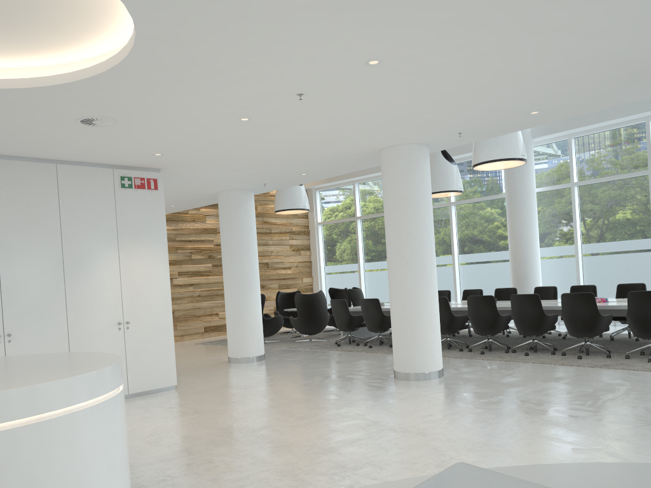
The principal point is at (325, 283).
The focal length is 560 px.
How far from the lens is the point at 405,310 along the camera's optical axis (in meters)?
7.40

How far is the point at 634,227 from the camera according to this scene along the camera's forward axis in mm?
11957

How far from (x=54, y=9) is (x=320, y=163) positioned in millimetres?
4844

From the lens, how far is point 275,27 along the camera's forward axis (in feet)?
12.2

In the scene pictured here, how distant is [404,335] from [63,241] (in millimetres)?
4469

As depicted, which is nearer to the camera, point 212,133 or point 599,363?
point 212,133

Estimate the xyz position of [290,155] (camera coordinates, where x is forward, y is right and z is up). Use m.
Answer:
(7.62, -0.48, 1.72)

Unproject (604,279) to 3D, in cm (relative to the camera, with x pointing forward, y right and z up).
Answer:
(1245, 617, 7)

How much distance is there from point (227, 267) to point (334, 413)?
191 inches

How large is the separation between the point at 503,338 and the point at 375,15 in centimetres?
838

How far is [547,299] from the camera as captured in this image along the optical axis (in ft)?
36.2

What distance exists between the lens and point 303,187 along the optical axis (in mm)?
13745

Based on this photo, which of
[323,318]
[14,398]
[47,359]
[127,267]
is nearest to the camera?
[14,398]

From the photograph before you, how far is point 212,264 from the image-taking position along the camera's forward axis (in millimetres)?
15596

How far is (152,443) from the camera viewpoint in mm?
5221

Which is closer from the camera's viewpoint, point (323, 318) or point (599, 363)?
point (599, 363)

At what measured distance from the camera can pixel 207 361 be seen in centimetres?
1055

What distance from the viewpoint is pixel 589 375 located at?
7011mm

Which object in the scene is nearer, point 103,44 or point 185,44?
point 185,44

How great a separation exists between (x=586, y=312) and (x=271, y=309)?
10.3m

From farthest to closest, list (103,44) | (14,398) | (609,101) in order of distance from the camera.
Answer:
1. (609,101)
2. (103,44)
3. (14,398)

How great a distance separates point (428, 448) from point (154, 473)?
7.10 feet

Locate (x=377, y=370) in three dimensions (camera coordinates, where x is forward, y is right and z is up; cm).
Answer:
(835, 78, -130)
